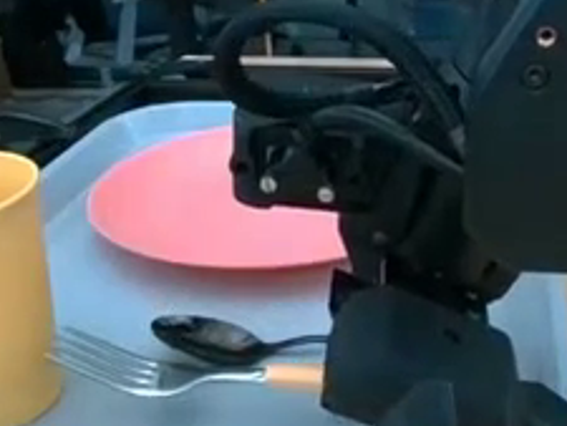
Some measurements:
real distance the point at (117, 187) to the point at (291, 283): 165 millimeters
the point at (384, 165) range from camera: 271 millimeters
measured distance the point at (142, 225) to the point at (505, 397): 344 millimeters
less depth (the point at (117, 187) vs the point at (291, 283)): the point at (291, 283)
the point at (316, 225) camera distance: 535 millimeters
